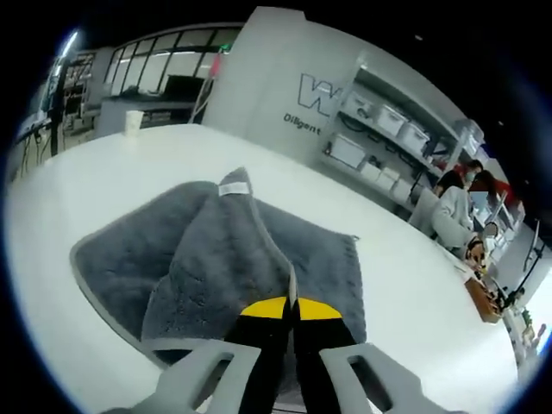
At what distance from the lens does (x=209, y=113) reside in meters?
2.109

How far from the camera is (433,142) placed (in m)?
1.883

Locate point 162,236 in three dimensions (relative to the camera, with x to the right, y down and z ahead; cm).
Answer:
(-15.8, 2.8, 19.3)

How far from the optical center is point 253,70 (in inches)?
71.69

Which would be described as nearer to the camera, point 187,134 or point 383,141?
point 187,134

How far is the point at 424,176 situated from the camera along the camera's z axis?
2095mm

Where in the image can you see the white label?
[232,187]

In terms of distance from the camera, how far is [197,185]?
12.92 inches

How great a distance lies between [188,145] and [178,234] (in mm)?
440

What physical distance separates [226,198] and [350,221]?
36.3 cm

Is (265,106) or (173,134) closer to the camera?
(173,134)

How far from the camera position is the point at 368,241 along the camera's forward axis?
442 millimetres

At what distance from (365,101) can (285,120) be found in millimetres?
1091

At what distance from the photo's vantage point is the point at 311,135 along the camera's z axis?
2.269 metres

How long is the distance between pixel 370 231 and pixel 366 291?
26.6 centimetres

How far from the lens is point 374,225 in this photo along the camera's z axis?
566 mm

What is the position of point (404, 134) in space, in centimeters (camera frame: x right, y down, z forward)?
(124.4, -84.1, 148.4)

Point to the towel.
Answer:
(216, 259)

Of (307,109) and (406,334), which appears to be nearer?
(406,334)
